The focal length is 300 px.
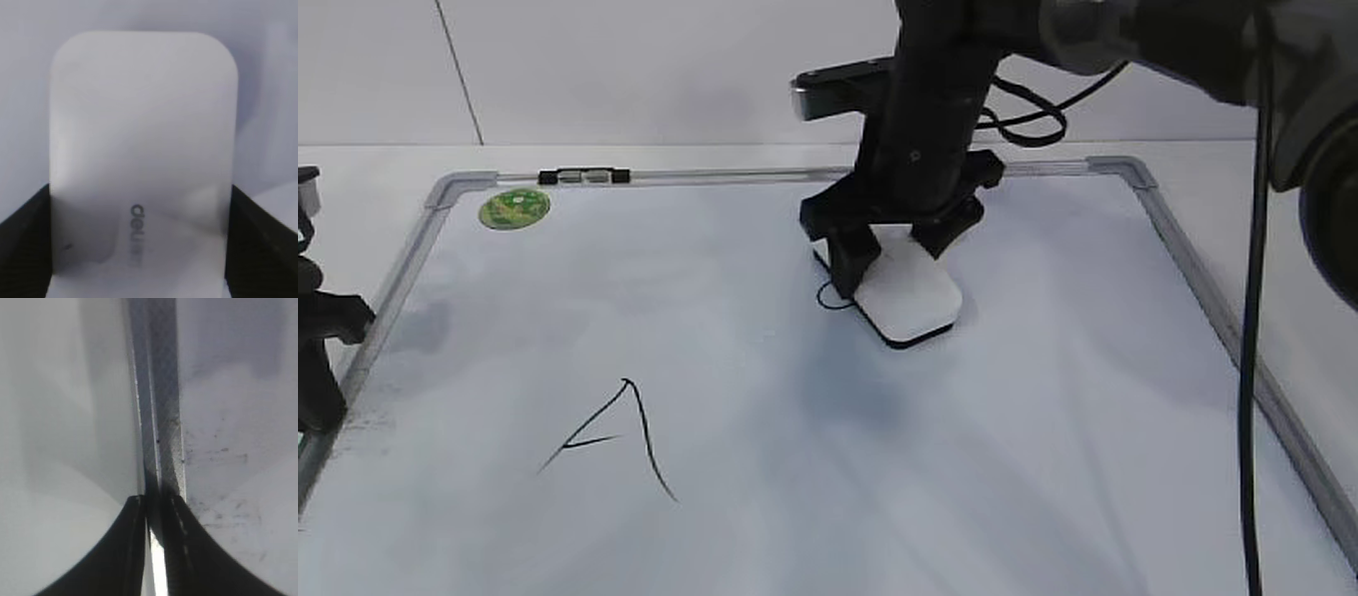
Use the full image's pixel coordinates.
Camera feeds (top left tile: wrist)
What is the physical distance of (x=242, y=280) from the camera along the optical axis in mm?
94

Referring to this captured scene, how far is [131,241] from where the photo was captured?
10.2 cm

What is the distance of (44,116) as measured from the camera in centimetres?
14.5

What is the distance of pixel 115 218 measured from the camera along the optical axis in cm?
10.1

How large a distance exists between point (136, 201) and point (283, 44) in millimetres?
89

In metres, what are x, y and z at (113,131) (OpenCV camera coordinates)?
(-0.011, -0.005, 0.096)

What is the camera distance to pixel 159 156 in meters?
0.097

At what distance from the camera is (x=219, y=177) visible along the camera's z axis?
0.325 ft

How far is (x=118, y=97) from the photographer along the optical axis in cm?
9.4

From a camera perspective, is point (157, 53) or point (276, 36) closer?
point (157, 53)

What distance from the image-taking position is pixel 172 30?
13.0 centimetres

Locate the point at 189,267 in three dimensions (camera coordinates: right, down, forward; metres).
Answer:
(0.013, 0.039, 0.104)

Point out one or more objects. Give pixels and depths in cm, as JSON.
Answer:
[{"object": "eraser", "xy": [142, 143], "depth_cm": 9.7}]

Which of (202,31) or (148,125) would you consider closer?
(148,125)

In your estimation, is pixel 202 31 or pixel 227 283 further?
pixel 202 31

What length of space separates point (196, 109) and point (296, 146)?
0.221ft

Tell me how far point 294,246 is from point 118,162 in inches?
2.10

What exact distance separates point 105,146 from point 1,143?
80 mm
